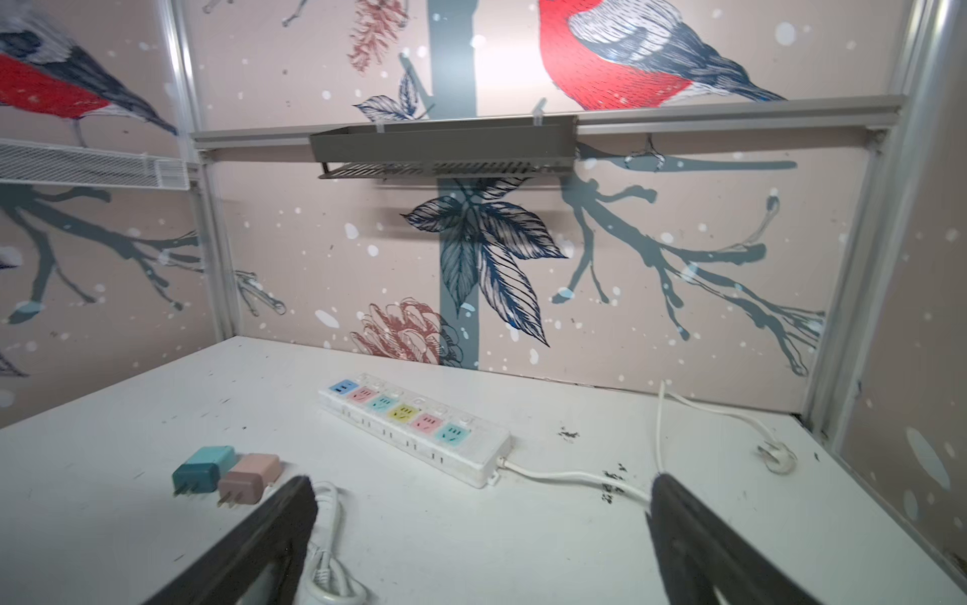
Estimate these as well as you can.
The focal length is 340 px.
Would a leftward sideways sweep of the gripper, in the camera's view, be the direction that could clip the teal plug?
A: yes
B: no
A
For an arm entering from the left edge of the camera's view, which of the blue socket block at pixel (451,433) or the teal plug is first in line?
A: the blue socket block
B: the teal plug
B
